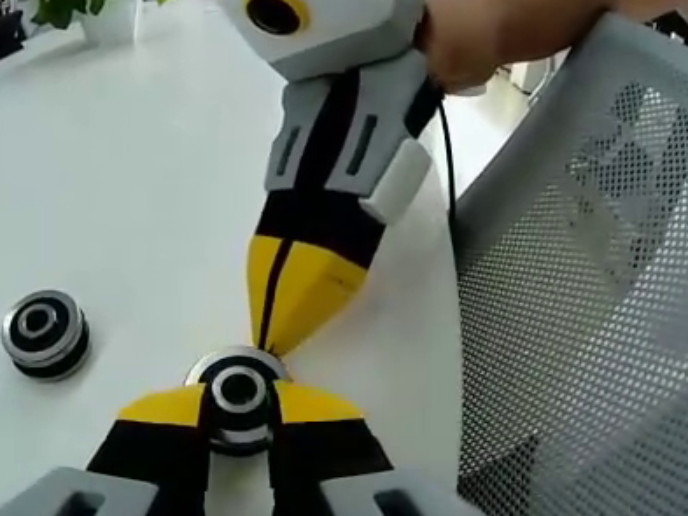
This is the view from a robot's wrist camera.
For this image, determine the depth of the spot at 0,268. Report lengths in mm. 148
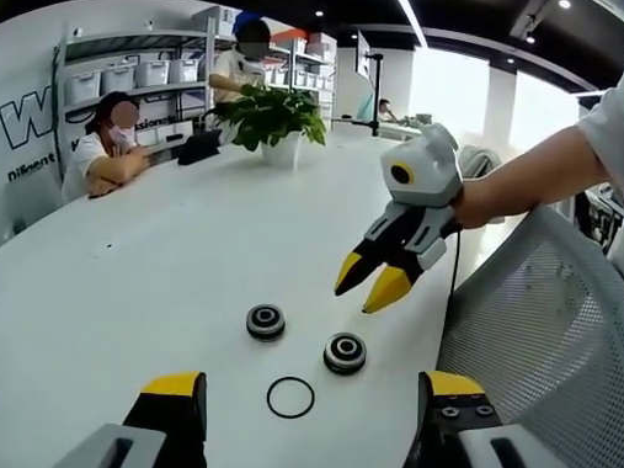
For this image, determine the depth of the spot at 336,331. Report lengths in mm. 276
